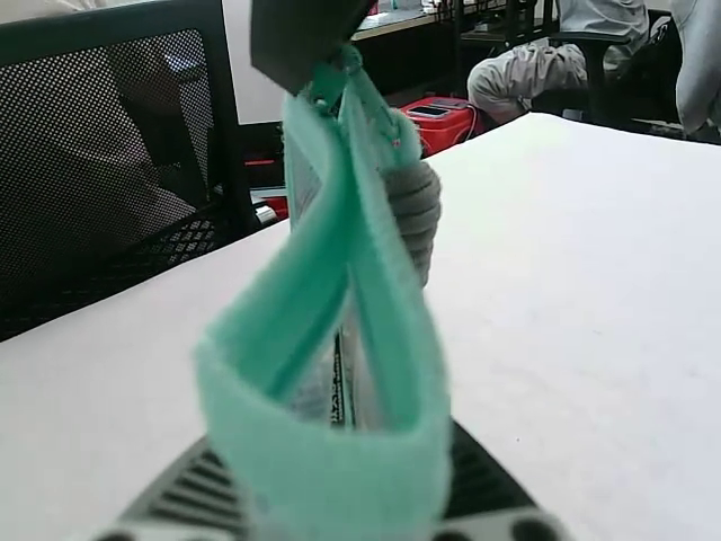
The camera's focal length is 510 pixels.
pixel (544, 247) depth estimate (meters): 0.45
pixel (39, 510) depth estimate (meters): 0.27
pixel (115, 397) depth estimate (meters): 0.33
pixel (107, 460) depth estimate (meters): 0.29
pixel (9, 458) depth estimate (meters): 0.31
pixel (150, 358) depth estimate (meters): 0.35
